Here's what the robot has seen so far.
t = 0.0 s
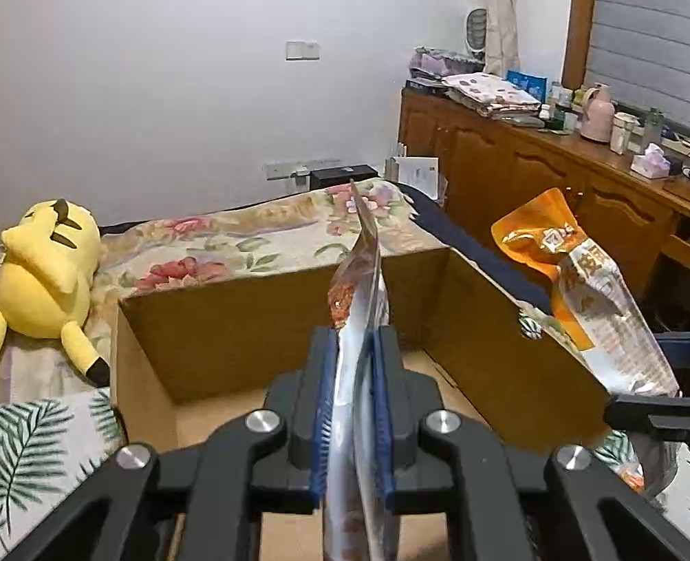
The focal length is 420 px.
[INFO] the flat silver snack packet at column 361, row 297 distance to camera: 12.5 cm.
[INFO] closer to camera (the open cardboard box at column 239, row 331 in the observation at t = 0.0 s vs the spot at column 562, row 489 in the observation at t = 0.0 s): The spot at column 562, row 489 in the observation at t = 0.0 s.
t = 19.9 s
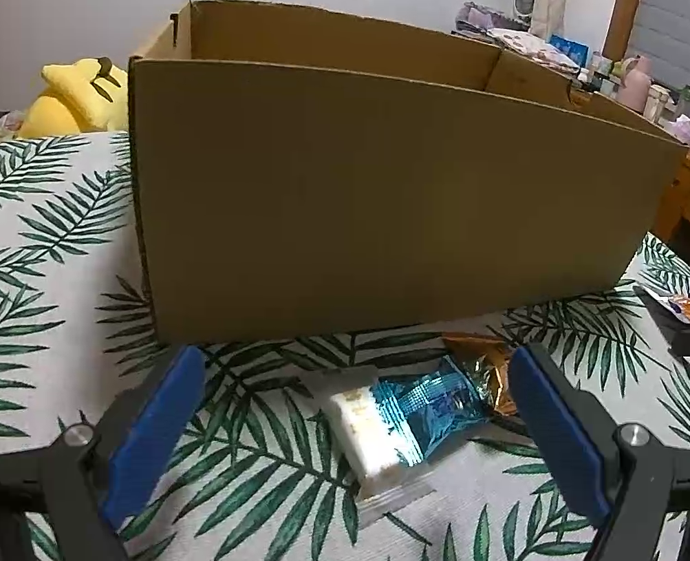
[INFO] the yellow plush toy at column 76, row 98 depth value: 64.5 cm.
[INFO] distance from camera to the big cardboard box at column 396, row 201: 15.5 cm.
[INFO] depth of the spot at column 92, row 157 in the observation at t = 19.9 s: 28.9 cm.
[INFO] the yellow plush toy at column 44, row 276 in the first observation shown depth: 67.7 cm.
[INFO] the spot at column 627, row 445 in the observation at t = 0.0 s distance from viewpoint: 33.7 cm.
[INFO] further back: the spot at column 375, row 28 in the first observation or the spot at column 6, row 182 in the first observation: The spot at column 375, row 28 in the first observation.
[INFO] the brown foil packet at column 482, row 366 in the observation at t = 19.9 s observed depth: 18.4 cm.
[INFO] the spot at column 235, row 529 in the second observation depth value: 12.2 cm.
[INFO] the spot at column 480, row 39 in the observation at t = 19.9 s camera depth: 177.2 cm.
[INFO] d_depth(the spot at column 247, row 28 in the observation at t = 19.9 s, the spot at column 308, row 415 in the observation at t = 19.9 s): 12.4 cm.
